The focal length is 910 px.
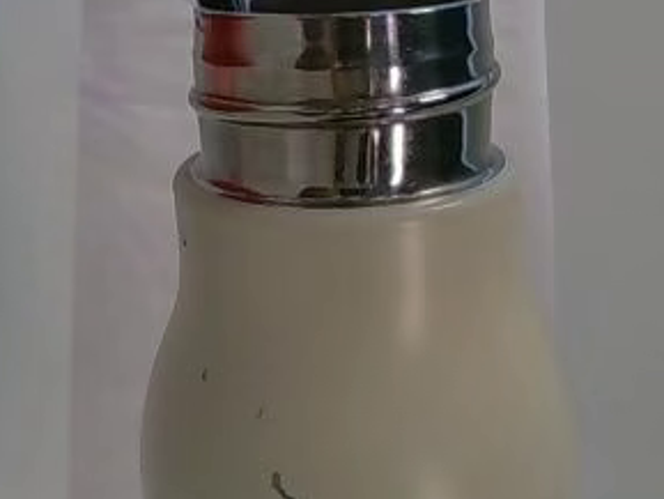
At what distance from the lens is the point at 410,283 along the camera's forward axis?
11.7 cm

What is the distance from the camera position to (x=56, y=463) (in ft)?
1.612

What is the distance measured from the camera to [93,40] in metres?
0.619

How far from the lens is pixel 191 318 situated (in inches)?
5.07

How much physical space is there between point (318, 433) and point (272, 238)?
27 millimetres

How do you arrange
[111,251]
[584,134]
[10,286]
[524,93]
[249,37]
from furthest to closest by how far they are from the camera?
[584,134] → [524,93] → [111,251] → [10,286] → [249,37]

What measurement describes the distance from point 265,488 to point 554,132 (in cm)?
59.7

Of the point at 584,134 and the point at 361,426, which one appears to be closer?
the point at 361,426

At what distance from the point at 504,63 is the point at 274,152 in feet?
1.778

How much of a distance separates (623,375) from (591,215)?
130 millimetres

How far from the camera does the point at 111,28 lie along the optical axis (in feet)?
2.034

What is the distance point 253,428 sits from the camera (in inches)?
4.87

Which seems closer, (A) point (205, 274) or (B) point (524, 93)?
(A) point (205, 274)

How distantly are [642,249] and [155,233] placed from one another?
367 millimetres

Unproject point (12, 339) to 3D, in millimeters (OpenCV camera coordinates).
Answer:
(-149, 42, 419)

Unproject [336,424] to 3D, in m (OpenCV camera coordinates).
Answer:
(0.001, 0.023, 0.120)

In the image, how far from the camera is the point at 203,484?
0.130 meters

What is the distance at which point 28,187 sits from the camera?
44.7 cm

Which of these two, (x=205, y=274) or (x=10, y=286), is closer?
(x=205, y=274)

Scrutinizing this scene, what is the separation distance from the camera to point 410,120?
113 millimetres

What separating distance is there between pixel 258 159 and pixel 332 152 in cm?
1.0

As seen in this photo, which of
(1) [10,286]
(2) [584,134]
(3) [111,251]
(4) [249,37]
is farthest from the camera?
(2) [584,134]

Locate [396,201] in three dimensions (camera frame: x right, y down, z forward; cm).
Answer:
(0.8, -0.6, 11.5)
